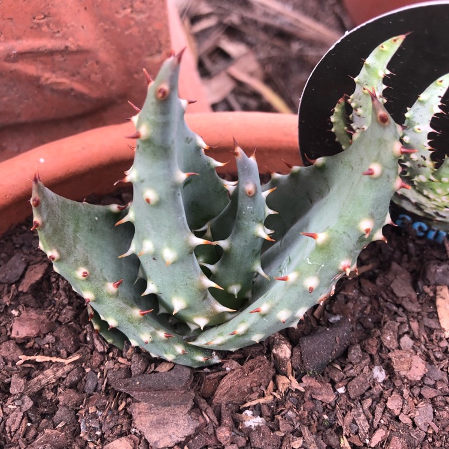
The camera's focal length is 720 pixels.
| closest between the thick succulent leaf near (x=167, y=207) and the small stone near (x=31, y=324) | the thick succulent leaf |
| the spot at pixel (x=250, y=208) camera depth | 21.9 cm |
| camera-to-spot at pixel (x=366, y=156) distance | 19.9 cm |
